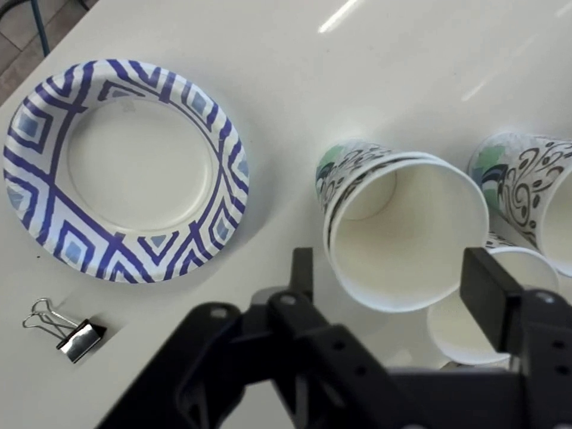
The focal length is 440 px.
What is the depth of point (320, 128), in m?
0.33
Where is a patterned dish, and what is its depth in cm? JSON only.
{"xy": [119, 255], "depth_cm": 31.3}
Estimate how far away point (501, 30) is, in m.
0.32
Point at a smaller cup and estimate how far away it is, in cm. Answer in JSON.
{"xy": [458, 337], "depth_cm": 29.9}
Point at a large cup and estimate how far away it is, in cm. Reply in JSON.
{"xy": [402, 203], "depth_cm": 33.3}
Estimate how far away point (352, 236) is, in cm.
33.6
